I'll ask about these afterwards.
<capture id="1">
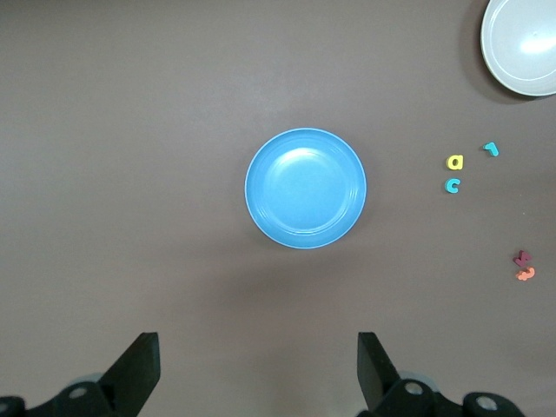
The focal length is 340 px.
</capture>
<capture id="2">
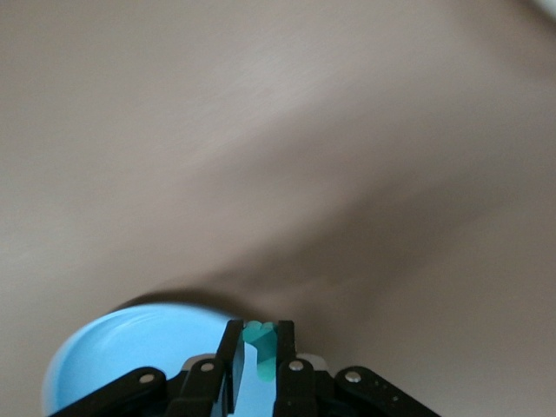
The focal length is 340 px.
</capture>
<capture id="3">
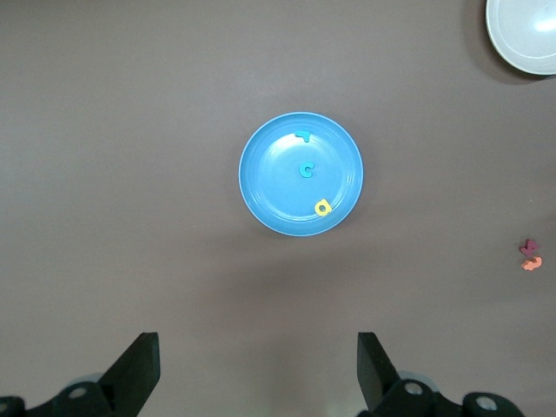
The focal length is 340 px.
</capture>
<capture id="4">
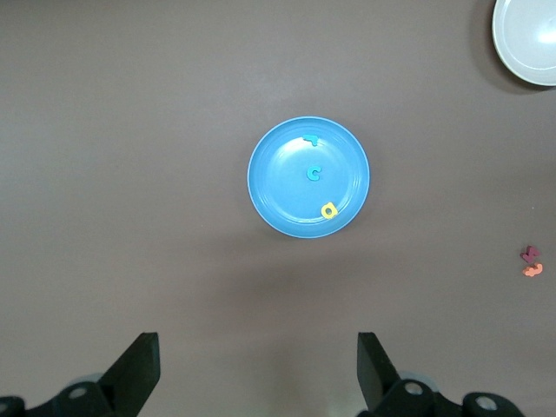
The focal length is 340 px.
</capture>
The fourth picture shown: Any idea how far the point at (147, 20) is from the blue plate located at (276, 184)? 33.2 centimetres
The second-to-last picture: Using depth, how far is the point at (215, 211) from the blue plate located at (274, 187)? 10.8 centimetres
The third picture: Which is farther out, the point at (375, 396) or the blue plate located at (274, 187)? The blue plate located at (274, 187)
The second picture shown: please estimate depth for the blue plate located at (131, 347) 25.4 centimetres
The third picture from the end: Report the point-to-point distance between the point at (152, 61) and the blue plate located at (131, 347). 20.5 centimetres
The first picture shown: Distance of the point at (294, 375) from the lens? 62.5 centimetres
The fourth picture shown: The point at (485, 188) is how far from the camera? 56.7 centimetres
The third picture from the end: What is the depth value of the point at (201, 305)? 25.0 centimetres
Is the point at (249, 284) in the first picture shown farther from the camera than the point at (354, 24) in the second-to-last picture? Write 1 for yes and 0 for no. 1
